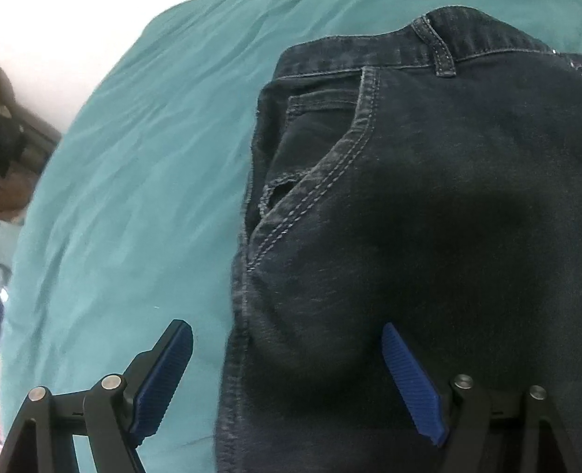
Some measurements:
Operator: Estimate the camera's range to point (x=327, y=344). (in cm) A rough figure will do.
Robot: About 10 cm.
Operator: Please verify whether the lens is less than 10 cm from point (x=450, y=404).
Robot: yes
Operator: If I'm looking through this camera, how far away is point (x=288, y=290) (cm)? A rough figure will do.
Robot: I'd estimate 11 cm.
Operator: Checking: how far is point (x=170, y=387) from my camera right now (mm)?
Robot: It's roughly 78 mm from the lens.
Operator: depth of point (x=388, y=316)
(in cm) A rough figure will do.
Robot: Point (x=388, y=316) sits about 10 cm away.
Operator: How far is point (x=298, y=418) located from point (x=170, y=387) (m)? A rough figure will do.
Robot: Best guess: 0.05 m.
